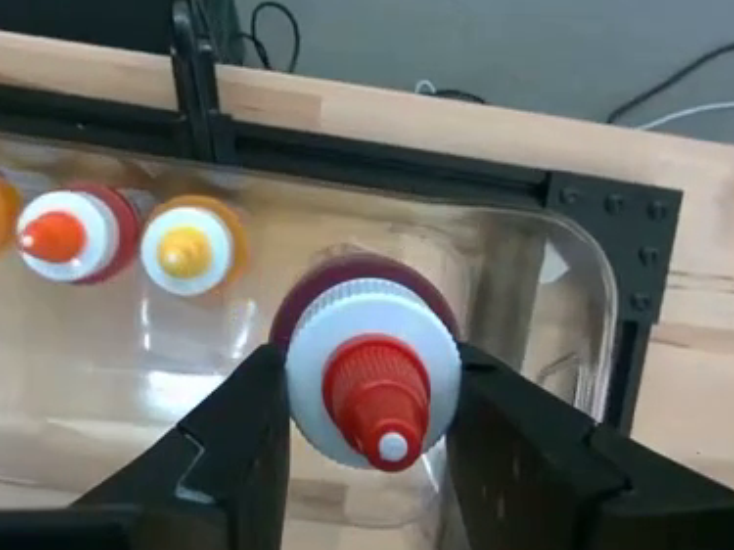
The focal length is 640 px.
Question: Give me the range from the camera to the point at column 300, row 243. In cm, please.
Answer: 29.0 centimeters

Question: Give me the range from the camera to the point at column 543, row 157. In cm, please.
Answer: 29.9 centimeters

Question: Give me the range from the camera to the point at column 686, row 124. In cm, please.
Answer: 120.7 centimeters

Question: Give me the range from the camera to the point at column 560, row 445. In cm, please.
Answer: 7.4 centimeters

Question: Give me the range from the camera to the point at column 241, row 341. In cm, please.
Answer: 29.2 centimeters

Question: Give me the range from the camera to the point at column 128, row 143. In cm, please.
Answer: 26.0 centimeters

